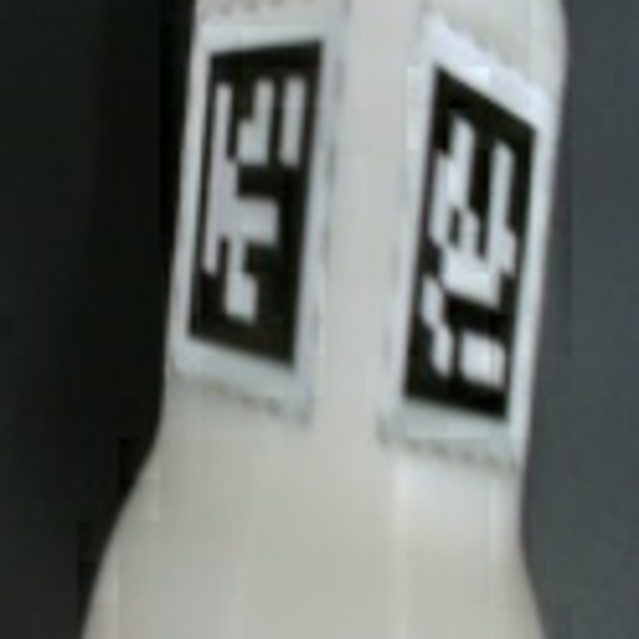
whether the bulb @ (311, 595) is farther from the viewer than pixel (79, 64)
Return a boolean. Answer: False
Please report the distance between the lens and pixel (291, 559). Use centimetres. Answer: 8.0 cm.
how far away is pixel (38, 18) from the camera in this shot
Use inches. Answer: 4.6 in.
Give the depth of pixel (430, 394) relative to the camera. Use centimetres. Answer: 8.6 cm.
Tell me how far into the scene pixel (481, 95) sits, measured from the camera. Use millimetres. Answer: 88 mm.
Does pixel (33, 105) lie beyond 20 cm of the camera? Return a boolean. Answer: False
